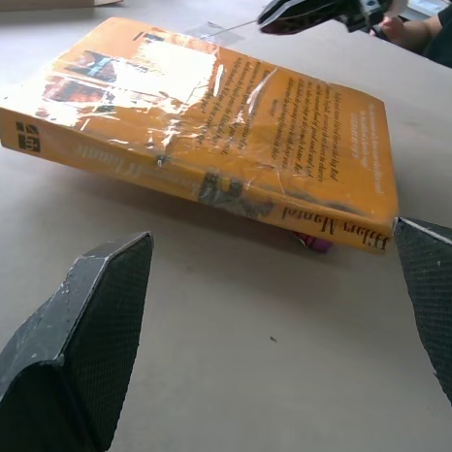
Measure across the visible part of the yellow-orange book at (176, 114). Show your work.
Physical size ≈ 21.1 cm
Opposite edges: (42, 76), (394, 178)
Size in pixels = √((394 - 42)² + (178 - 76)²) = 366 px
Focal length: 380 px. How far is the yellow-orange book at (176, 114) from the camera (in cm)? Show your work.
Distance = focal length · physical size / size in pixels = 380 · 21.1 / 366 = 21.9 cm
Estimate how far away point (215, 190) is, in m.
0.196
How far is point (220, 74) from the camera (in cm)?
26.3
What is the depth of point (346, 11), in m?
0.296
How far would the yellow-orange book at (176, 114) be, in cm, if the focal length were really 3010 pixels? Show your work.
Distance = focal length · physical size / size in pixels = 3010 · 21.1 / 366 = 173.5 cm
